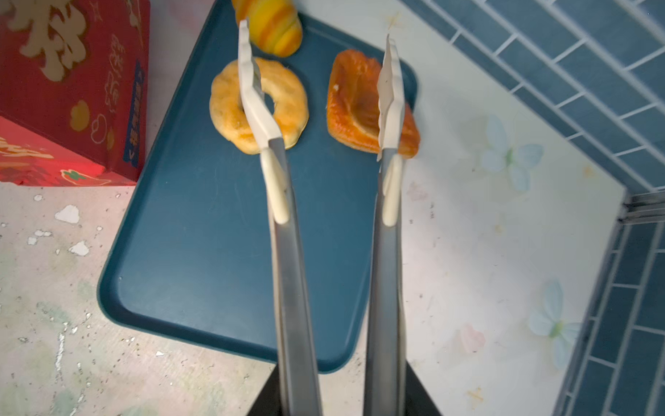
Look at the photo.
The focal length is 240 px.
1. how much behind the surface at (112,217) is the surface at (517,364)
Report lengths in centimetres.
5.3 centimeters
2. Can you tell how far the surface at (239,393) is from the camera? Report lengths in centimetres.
25.8 centimeters
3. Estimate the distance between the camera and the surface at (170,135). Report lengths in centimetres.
28.4 centimeters
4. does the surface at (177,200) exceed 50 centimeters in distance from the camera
No
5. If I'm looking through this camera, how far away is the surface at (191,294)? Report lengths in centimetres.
26.3 centimeters
